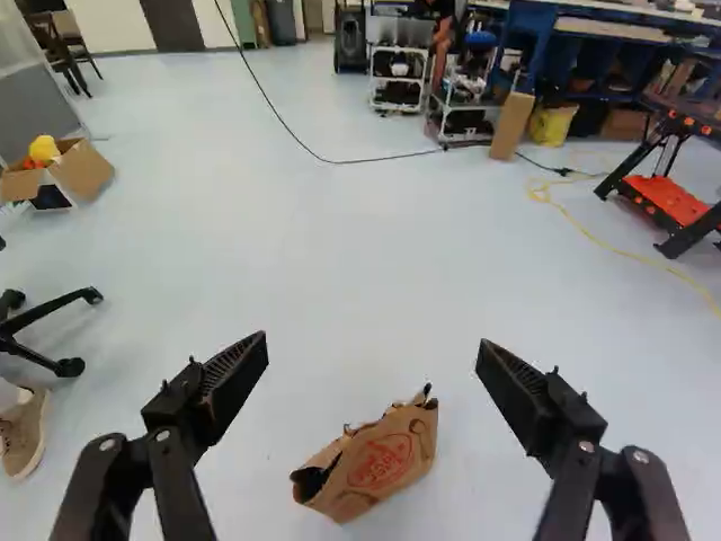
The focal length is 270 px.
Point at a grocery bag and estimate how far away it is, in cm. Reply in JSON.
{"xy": [386, 458], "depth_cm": 66.5}
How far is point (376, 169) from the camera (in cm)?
208.7
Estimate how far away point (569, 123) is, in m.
2.32
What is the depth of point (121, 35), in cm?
500.6
